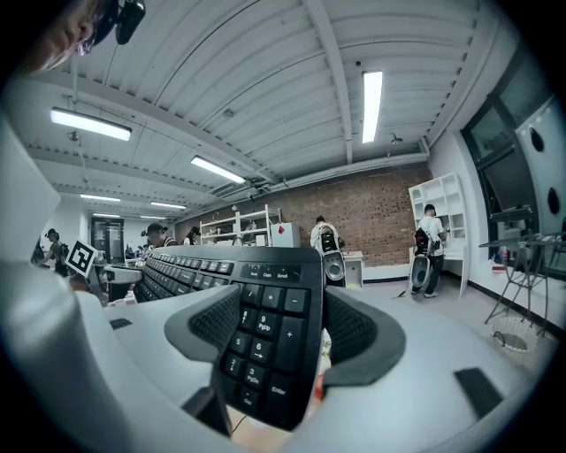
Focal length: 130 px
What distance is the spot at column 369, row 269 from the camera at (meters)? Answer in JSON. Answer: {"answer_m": 2.511}
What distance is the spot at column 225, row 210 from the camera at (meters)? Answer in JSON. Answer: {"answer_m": 4.628}
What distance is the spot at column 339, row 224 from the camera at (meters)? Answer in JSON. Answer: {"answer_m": 2.898}
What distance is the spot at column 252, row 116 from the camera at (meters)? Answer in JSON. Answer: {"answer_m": 1.551}
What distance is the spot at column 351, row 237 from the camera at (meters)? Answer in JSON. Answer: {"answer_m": 2.754}
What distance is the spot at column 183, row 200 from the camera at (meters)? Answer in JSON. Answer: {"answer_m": 4.313}
